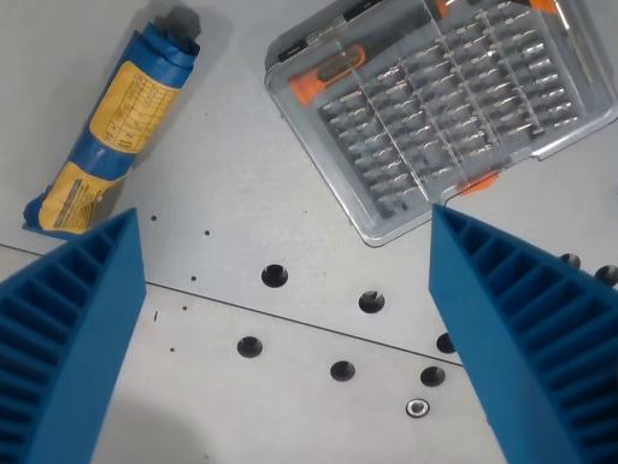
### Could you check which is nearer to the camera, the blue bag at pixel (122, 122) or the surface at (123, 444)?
The nearer one is the blue bag at pixel (122, 122).

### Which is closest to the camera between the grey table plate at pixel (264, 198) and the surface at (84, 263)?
The surface at (84, 263) is closest.

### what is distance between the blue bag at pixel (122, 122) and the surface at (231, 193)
The distance is about 9.0 cm.

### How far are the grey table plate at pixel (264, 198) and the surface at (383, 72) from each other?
Approximately 11.4 cm.

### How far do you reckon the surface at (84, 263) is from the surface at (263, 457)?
It's about 47.8 cm.

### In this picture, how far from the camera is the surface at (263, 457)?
That's 57.9 cm.

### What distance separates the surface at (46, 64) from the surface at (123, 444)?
Estimated: 29.9 cm.

